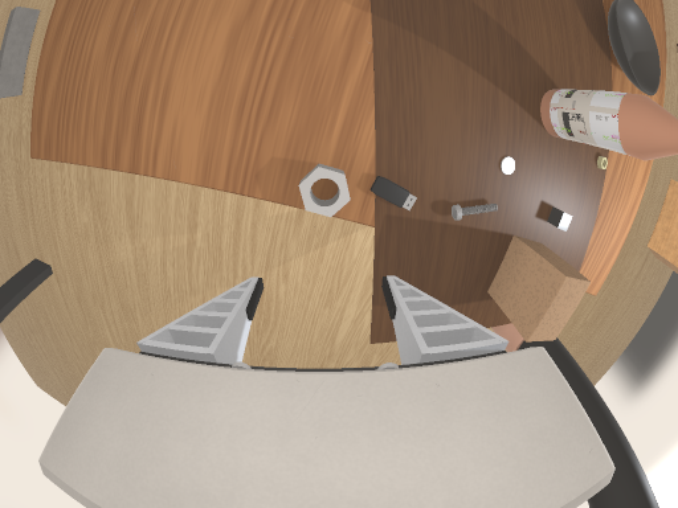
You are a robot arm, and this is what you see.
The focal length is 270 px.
Depth comparison of the surface at (134,199) and the box seen at (536,290): the farther is the surface at (134,199).
The straight-line distance between the bottle seen at (599,127) and the box seen at (536,290) is 16.9 cm.
The surface at (262,144) is at a depth of 21.2 cm.
In camera coordinates, the bolt seen at (472,209) has a depth of 23.7 cm.
The depth at the plug seen at (392,192) is 23.0 cm.
Looking through the camera, the nut seen at (325,204) is about 22.6 cm away.
From the look of it, the cube seen at (559,218) is 23.7 cm from the camera.
The range from the camera to the bottle seen at (599,127) is 13.0 cm.
